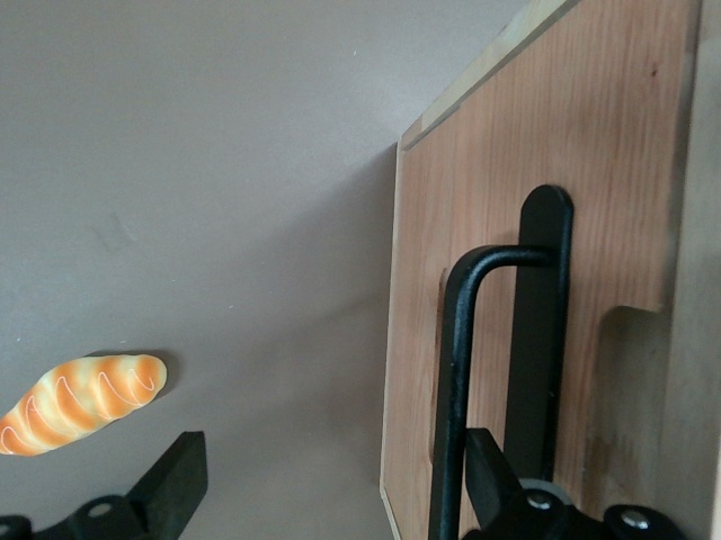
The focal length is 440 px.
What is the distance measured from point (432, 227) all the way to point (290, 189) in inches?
5.96

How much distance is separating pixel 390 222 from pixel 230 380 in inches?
7.95

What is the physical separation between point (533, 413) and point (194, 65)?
36.6 centimetres

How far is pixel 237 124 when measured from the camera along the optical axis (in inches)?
14.57

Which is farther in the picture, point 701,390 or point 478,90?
point 478,90

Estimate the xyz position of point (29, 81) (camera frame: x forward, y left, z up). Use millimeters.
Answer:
(345, 265, 155)

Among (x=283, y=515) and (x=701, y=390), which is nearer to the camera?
(x=701, y=390)

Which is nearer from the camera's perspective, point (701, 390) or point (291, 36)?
point (701, 390)

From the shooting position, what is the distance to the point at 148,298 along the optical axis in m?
0.372

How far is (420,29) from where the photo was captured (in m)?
0.385

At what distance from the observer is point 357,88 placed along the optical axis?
1.253 ft

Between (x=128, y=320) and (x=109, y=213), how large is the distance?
0.091 meters

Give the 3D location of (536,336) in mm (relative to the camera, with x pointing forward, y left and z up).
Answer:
(153, -61, -21)

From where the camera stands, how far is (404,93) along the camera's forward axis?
0.388 m

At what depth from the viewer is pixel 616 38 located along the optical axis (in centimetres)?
12.4

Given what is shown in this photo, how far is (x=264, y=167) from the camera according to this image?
1.235 ft

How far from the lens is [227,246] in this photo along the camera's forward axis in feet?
1.240

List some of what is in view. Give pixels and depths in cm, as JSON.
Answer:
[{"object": "small orange-striped bread roll", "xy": [80, 403], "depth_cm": 34.0}, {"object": "top drawer", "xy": [484, 156], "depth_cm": 20.8}]
